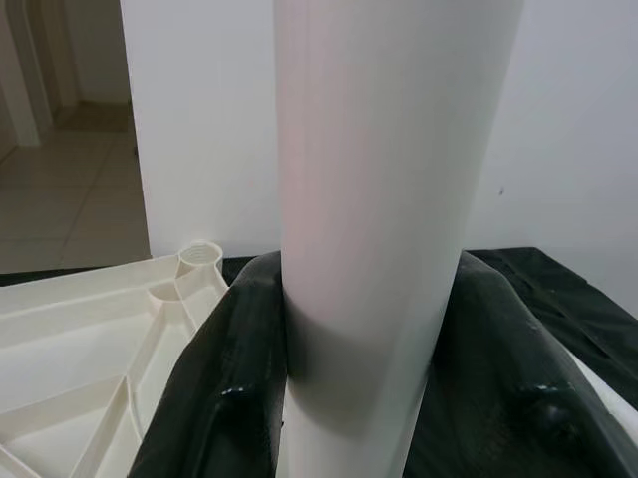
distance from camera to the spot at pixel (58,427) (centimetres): 34.7
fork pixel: not in the image
